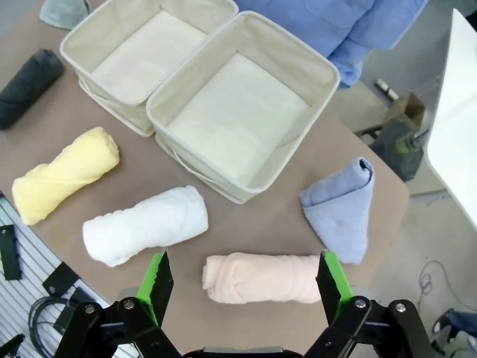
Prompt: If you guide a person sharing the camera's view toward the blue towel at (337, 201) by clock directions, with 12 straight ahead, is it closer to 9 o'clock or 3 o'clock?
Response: 3 o'clock

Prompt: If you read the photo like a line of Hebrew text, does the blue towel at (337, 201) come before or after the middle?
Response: before

